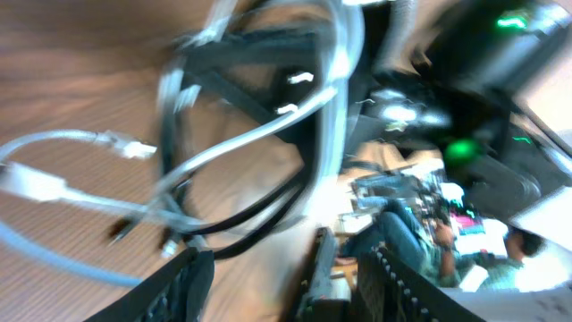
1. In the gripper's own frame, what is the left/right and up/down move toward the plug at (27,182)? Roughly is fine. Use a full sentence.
In the tool frame, pointing the fingers straight at the plug at (27,182) calls for a shift of 19 centimetres left and 4 centimetres down.
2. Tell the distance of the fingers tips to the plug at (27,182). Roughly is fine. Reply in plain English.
Straight-line range from the fingertips to the plug at (27,182): 23 centimetres.
